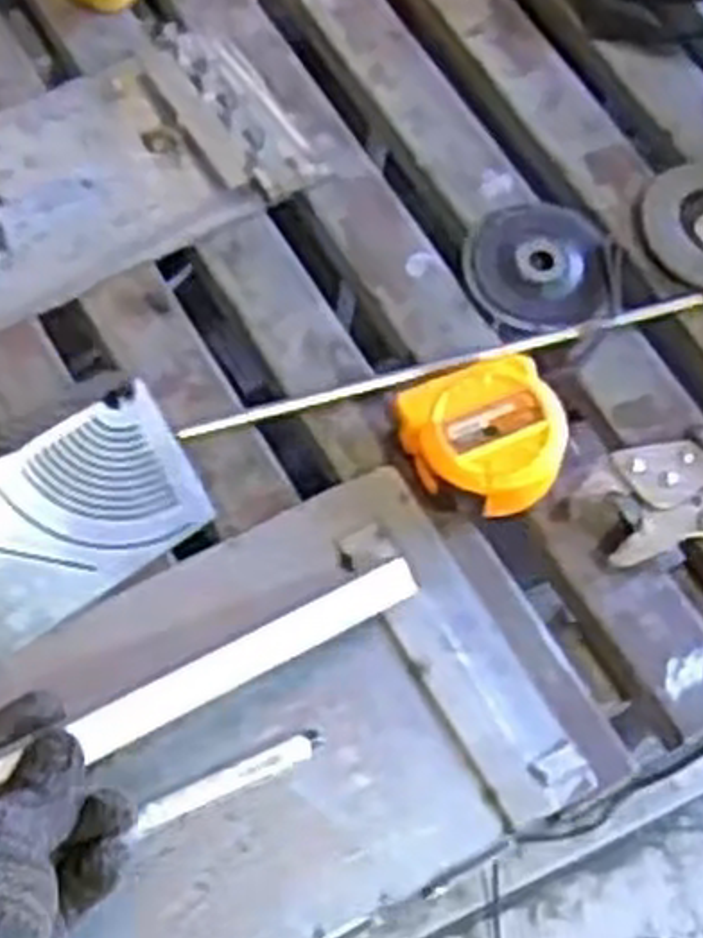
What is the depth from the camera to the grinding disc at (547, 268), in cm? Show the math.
Edge pixels: (461, 269), (611, 269)
Real span across the line of sight ≈ 8.8 cm
Span in the image = 611 − 461 = 150 px
Focal length ≈ 1320 px
Depth = focal length × real span / span in the image = 1320 × 8.8 / 150 = 77.4 cm
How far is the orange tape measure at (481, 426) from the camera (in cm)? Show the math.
Edge pixels: (395, 436), (570, 436)
Real span across the line of sight ≈ 9.3 cm
Span in the image = 570 − 395 = 175 px
Depth = focal length × real span / span in the image = 1320 × 9.3 / 175 = 70.1 cm
